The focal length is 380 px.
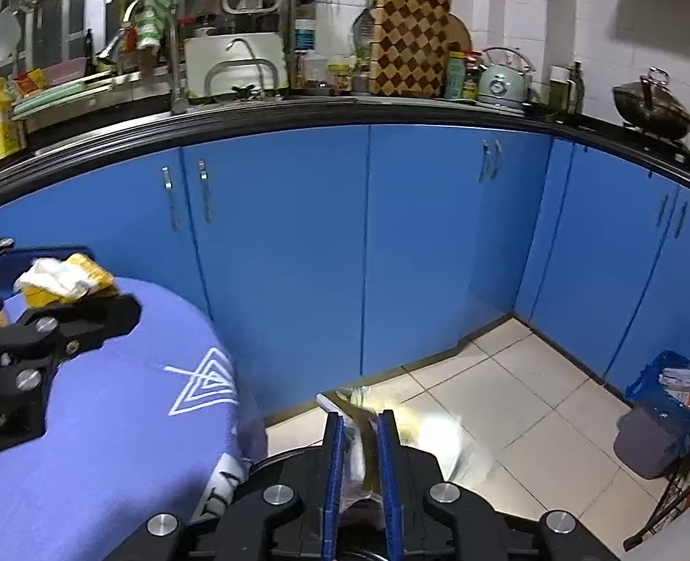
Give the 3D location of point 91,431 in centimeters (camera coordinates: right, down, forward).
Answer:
(-21.7, 11.9, 24.6)

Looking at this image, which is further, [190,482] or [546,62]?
[546,62]

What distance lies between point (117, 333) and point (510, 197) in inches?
44.38

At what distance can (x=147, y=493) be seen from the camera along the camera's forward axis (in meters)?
0.20

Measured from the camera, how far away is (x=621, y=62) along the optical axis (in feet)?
3.52

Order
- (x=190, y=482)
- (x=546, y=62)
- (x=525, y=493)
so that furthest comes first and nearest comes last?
(x=546, y=62), (x=525, y=493), (x=190, y=482)

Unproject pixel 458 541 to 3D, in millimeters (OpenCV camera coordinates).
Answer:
(21, 48, 55)

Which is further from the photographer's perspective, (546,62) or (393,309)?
(546,62)

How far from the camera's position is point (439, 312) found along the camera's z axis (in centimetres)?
110.7

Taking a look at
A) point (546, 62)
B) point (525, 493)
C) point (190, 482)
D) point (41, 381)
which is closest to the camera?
point (41, 381)

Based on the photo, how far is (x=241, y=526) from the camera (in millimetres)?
61

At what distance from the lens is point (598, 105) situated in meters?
1.25

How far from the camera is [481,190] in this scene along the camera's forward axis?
3.129 feet

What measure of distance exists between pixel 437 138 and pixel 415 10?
594 mm

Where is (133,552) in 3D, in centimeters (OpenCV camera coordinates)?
(-4.1, 4.9, 4.9)

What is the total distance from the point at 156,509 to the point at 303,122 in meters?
0.64

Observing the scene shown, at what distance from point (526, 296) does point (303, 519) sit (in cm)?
143.3

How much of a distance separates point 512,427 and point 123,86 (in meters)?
1.50

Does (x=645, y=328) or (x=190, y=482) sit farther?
(x=645, y=328)

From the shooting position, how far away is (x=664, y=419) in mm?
651

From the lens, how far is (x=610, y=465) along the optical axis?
786 mm

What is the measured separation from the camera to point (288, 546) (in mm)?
59

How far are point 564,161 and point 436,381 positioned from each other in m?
0.83
